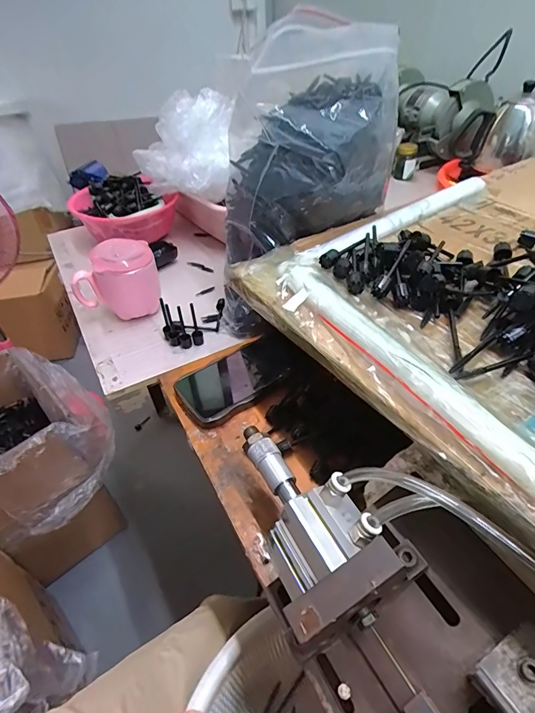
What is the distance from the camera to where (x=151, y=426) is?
1.33 m

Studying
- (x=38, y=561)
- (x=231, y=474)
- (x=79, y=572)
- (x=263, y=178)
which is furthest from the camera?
(x=79, y=572)

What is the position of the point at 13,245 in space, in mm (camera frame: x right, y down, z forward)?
(-607, -264, 954)

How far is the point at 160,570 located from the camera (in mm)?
1179

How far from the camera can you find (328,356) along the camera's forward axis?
31.1 centimetres

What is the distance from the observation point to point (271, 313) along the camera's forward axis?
36.1 cm

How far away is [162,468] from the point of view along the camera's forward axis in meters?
1.26

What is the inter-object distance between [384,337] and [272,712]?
483mm

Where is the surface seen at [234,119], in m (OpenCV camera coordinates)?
(-0.036, -0.260, 0.437)

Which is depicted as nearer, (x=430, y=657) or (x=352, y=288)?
(x=430, y=657)

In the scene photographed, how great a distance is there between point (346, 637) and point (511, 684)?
0.09 metres

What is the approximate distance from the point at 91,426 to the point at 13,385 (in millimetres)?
337

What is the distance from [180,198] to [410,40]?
0.88 metres

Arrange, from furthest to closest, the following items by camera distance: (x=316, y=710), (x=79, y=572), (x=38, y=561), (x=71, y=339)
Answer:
(x=71, y=339) → (x=79, y=572) → (x=38, y=561) → (x=316, y=710)

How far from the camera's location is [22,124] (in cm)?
156.9

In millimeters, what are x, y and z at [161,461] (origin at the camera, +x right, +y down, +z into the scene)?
(-336, 332, 1269)

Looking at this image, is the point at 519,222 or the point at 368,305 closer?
the point at 368,305

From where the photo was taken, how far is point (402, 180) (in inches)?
35.77

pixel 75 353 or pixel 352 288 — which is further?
pixel 75 353

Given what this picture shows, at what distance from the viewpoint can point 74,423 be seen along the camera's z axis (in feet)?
2.61

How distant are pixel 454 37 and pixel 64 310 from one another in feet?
4.93

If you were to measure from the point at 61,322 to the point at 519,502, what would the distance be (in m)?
1.61

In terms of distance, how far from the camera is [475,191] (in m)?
0.49
